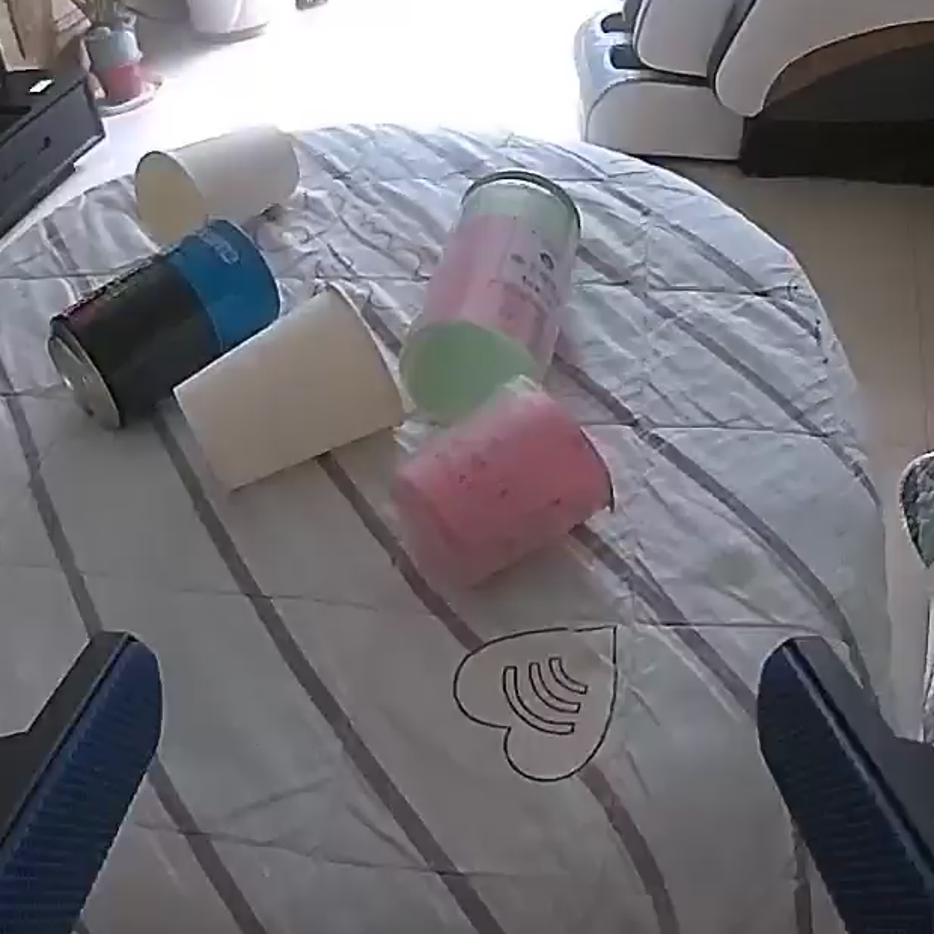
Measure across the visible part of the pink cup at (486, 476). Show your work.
Real size ≈ 5.6 cm
Edge pixels: (452, 427), (536, 548)
Size in the image = sqrt((536 - 452)^2 + (548 - 427)^2) = 147 px
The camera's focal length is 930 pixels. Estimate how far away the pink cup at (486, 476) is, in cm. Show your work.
Depth = focal length * real size / size in the image = 930 * 5.6 / 147 = 35.4 cm
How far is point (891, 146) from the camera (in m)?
1.794
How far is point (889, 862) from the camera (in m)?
0.076
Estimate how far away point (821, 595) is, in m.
0.356
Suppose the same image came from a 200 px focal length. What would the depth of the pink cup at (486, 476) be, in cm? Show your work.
Depth = focal length * real size / size in the image = 200 * 5.6 / 147 = 7.6 cm
